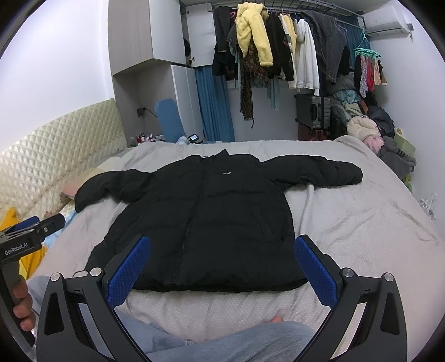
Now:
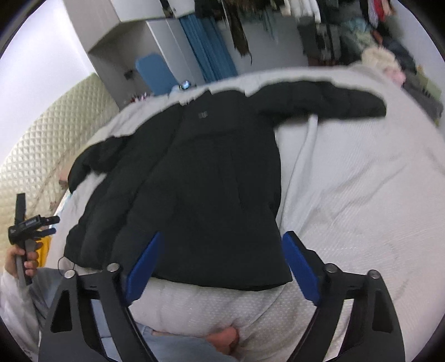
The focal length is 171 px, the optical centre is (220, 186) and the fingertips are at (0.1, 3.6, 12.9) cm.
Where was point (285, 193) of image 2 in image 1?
[297, 233]
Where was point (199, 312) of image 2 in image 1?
[249, 312]
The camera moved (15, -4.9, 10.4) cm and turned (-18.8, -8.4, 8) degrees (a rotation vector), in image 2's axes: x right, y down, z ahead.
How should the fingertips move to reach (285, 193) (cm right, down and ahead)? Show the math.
Same point in image 1: (297, 233)
Lens distortion: too large to triangulate
Estimated depth ~ 27.5 cm
Right of the camera ~ 10.9 cm
Down from the camera ~ 1.2 cm
From the fingertips = (right, down, depth) - fingertips = (10.9, 1.2, 27.5) - (0.1, 3.6, 12.9) = (10.8, -2.4, 14.6) cm
Would closing now pinch that exact spot? no
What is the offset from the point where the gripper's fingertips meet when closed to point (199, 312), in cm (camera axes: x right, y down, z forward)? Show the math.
Same point in image 1: (249, 312)
Lens distortion: too large to triangulate
Estimated depth ~ 19.4 cm
Right of the camera ~ -3.0 cm
Down from the camera ~ 17.9 cm
From the fingertips = (right, down, depth) - fingertips = (-3.0, 17.9, 19.4) - (0.1, 3.6, 12.9) = (-3.1, 14.3, 6.5) cm
Would closing now pinch that exact spot? no
